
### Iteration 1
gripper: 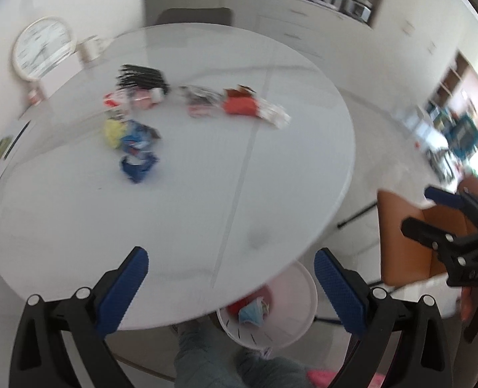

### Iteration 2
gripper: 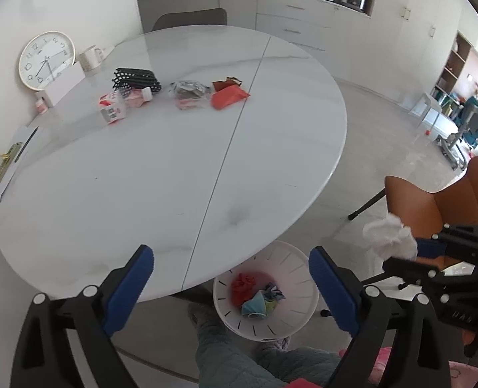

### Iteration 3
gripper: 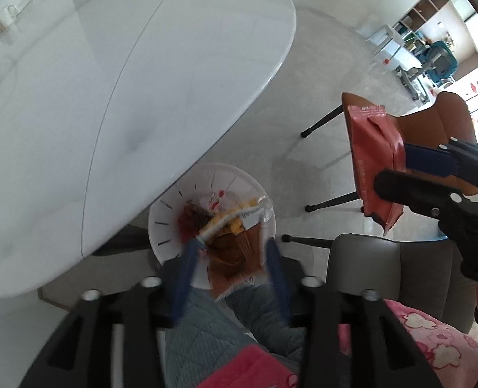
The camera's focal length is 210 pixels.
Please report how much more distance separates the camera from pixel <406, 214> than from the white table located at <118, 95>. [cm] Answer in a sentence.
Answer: With the white table located at <118, 95> set to zero depth, pixel <406, 214> sits at 111.6 centimeters.
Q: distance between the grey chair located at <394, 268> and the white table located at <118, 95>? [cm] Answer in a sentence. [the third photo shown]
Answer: The grey chair located at <394, 268> and the white table located at <118, 95> sit about 93.3 centimeters from each other.
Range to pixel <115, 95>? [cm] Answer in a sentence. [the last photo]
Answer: In camera coordinates, pixel <115, 95> has a depth of 17.0 centimeters.
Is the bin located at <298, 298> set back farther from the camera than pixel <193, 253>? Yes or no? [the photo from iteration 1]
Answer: Yes.
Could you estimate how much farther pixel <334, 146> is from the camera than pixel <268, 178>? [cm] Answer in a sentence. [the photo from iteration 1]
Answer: The offset in depth of pixel <334, 146> relative to pixel <268, 178> is 6.7 centimeters.
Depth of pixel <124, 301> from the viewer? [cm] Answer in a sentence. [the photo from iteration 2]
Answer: Looking through the camera, pixel <124, 301> is about 7.0 centimeters away.
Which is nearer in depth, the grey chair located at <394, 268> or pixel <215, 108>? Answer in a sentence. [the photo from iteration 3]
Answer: Comparing the grey chair located at <394, 268> and pixel <215, 108>, the smaller distance from the camera belongs to pixel <215, 108>.
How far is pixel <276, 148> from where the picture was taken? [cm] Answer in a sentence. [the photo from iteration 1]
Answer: The z-distance from the camera to pixel <276, 148> is 36.9 centimeters.
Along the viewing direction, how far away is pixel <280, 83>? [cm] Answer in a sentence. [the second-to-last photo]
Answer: Pixel <280, 83> has a depth from the camera of 46.7 centimeters.
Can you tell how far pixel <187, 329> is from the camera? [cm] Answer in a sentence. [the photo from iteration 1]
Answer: The camera sees pixel <187, 329> at a depth of 74.2 centimeters.
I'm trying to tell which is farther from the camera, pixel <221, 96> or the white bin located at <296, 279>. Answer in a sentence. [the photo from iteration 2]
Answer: Between pixel <221, 96> and the white bin located at <296, 279>, the one lying at greater depth is the white bin located at <296, 279>.
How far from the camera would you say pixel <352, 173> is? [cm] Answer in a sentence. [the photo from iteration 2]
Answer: The range from the camera to pixel <352, 173> is 128.6 centimeters.
